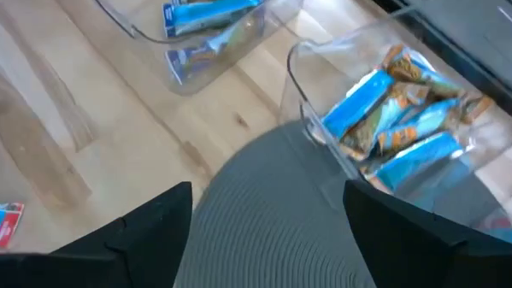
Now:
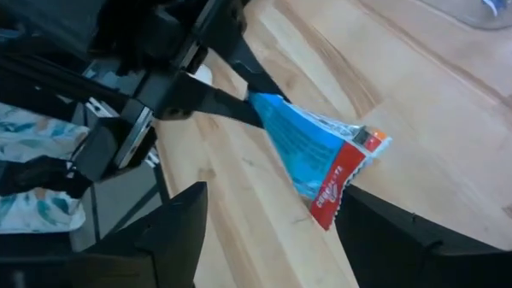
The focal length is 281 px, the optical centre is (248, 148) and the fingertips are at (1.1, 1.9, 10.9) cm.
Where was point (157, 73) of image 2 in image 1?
out of view
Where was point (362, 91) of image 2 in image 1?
[83, 126]
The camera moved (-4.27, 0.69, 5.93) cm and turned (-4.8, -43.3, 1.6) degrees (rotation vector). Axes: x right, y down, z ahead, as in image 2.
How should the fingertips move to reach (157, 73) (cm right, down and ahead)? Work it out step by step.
Same point in image 1: out of view, so can't triangulate
Depth by eye ≈ 15.2 cm
Right of the camera = (x − centre x) × depth / focal length = (157 − 248) × 15.2 / 281 = -4.9 cm
Down from the camera = (y − centre y) × depth / focal length = (73 − 148) × 15.2 / 281 = -4.1 cm
Offset = (right, down, depth) − fingertips = (-4.9, -4.1, 15.2) − (1.1, 1.9, 10.9) = (-6.0, -6.0, 4.3) cm
Between the fingers? no
